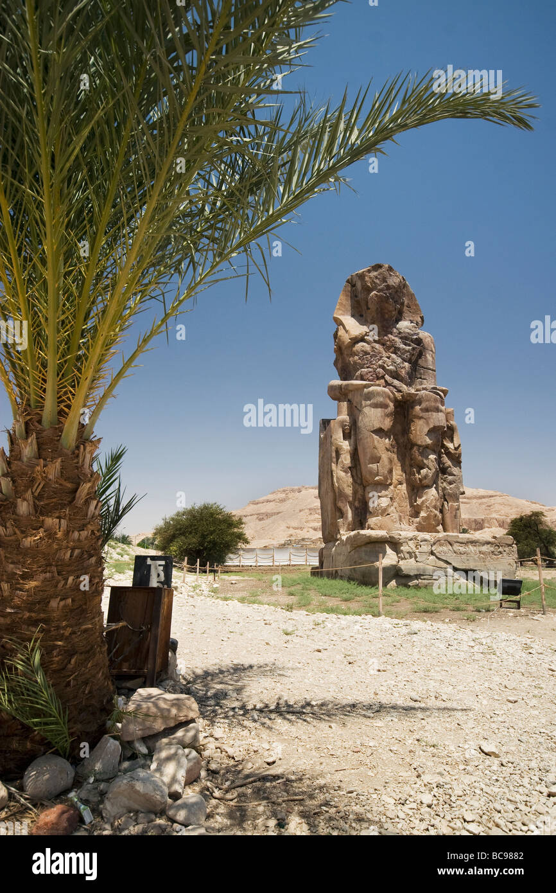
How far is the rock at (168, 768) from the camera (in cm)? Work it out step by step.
Edge pixels: (172, 744), (172, 798)
True size ≈ 30.6 cm
Apparent size = 798 − 744 = 54 px
Focal length ≈ 530 px
Distance = focal length × true size ÷ apparent size = 530 × 30.6 ÷ 54 = 300.3 cm
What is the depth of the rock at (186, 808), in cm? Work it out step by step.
Edge pixels: (166, 810), (207, 810)
True size ≈ 20.6 cm
Apparent size = 207 − 166 = 41 px
Distance = focal length × true size ÷ apparent size = 530 × 20.6 ÷ 41 = 266.3 cm
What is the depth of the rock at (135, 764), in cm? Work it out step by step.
Edge pixels: (120, 766), (151, 762)
True size ≈ 18.1 cm
Apparent size = √((151 − 120)² + (766 − 762)²) = 31 px
Distance = focal length × true size ÷ apparent size = 530 × 18.1 ÷ 31 = 309.5 cm
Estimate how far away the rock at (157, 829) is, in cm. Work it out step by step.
Edge pixels: (145, 828), (168, 828)
True size ≈ 11.0 cm
Apparent size = 168 − 145 = 23 px
Distance = focal length × true size ÷ apparent size = 530 × 11.0 ÷ 23 = 253.5 cm
